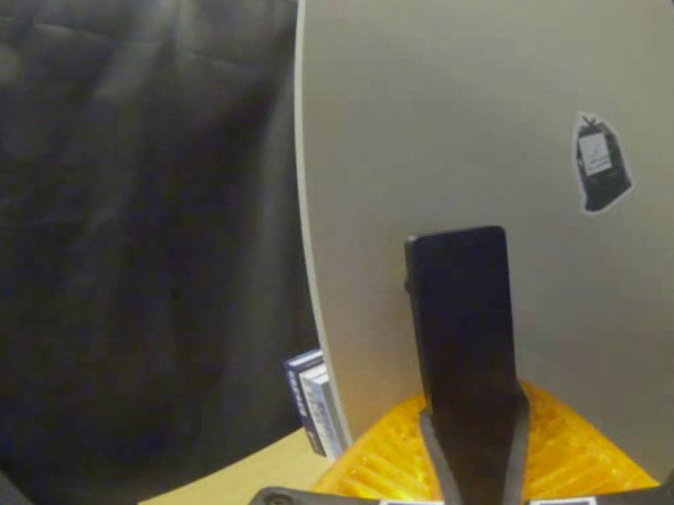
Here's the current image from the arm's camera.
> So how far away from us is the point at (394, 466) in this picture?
3.8 in
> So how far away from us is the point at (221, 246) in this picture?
38.0 in
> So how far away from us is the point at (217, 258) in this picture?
37.9 in
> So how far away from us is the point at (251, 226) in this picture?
40.2 in
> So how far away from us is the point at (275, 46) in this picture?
39.4 in
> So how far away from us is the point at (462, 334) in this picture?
4.5 in
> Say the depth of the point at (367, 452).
4.1 in
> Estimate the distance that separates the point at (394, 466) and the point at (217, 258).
36.0 in
